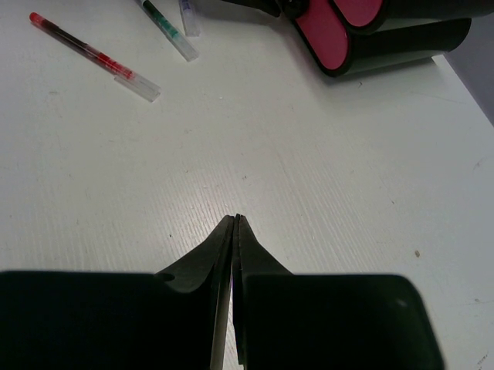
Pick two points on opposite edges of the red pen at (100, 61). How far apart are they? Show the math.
True size ≈ 14.3 cm
Opposite edges: (29, 17), (157, 96)
Size in the image = sqrt((157 - 29)^2 + (96 - 17)^2) = 150 px
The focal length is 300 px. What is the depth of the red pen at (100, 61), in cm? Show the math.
Depth = focal length * true size / size in the image = 300 * 14.3 / 150 = 28.6 cm
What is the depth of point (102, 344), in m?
0.029
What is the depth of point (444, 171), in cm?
34.7
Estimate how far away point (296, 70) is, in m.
0.349
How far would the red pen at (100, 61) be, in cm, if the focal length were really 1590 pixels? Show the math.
Depth = focal length * true size / size in the image = 1590 * 14.3 / 150 = 151.6 cm
